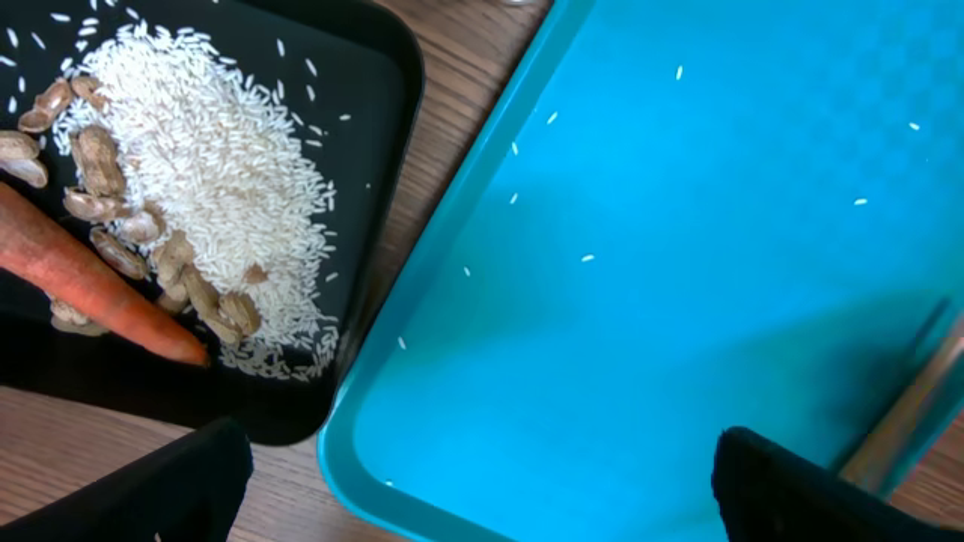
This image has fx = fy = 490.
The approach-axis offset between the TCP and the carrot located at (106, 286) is 4.6in.
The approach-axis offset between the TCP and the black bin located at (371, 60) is 6.3in.
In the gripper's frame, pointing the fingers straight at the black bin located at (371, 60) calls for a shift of 1.9in to the left and 2.4in up.
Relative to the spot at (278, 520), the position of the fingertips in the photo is higher.
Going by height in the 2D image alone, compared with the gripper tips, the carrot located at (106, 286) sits higher.
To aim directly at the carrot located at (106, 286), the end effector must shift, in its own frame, down.
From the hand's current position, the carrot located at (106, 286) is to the left.
